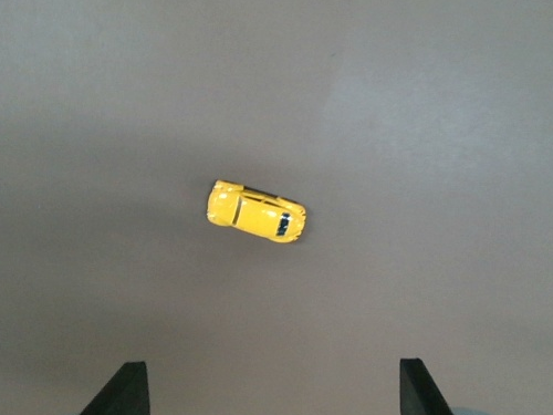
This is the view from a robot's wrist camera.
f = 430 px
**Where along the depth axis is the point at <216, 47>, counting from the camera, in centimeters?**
About 45.2 centimeters.

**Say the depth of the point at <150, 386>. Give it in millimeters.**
About 522 millimeters.

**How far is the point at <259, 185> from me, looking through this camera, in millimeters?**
About 470 millimeters.

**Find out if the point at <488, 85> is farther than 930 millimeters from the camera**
No.

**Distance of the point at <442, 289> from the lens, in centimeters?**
About 46.2 centimeters.

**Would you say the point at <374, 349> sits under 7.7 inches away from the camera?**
No.

